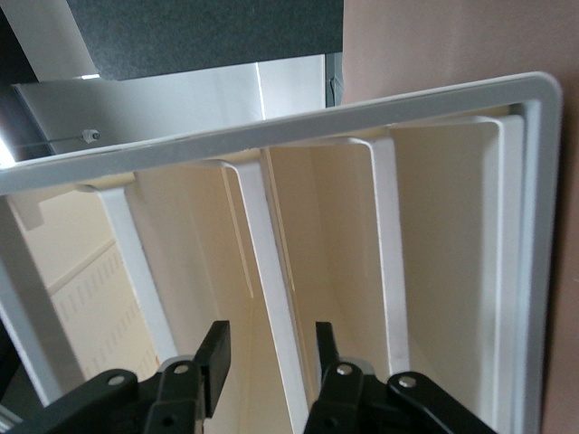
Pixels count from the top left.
How far apart are the spot at pixel (x=288, y=222) and the spot at pixel (x=52, y=342) in real space, point to point?
A. 16.0 cm
B. 75.5 cm
C. 34.8 cm
C
How far apart are the spot at pixel (x=197, y=339) and the spot at pixel (x=99, y=328) in real space, point to point?
A. 0.8 cm
B. 1.6 cm
C. 7.3 cm
D. 3.4 cm
C
How far apart are the spot at pixel (x=324, y=339) and the spot at pixel (x=45, y=243) in real space, point to point?
A. 9.1 cm
B. 16.9 cm
B
Does the spot at pixel (x=324, y=339) lie beyond 7 cm of the camera?
A. Yes
B. No
A
